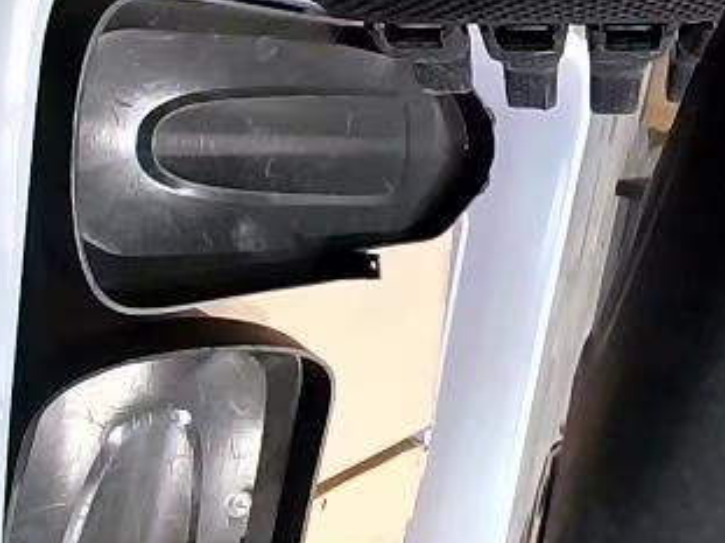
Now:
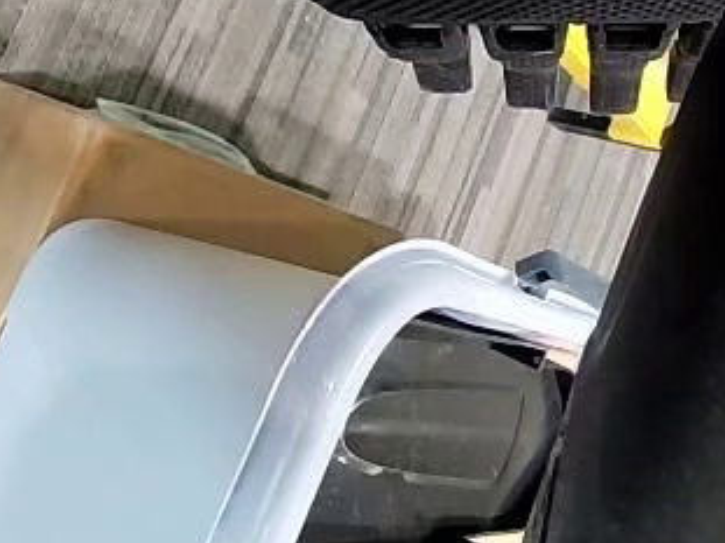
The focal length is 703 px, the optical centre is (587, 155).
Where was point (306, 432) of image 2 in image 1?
[9, 116]
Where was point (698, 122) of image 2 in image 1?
on the gripper
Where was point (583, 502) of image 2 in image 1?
on the gripper
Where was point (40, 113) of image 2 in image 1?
out of view
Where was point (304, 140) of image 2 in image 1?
out of view
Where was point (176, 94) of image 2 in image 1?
out of view
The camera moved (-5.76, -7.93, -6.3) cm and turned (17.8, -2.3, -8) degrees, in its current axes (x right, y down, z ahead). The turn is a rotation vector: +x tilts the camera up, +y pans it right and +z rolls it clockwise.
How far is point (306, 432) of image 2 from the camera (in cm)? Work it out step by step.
In image 1: (9, 116)
Lens distortion: small
Without the rotation = (9, 116) rotated by (-17.8, 2.3, 8) degrees = (43, 257)
Parallax in x = 43 − 306 = -263 px
Pixels from centre = 43 − 587 = -544 px
Depth = (focal length × move right − pixels from centre × move ahead) ÷ parallax = (703 × (-5.76) − (-544) × (-6.3)) ÷ (-263) = (-4049.28 − 3427.2) ÷ (-263) = -7476.48 ÷ (-263) = 28.4 cm
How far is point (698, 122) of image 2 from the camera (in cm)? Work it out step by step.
In image 1: it moves with the camera, so can't triangulate
Estimated depth ≈ 7.3 cm
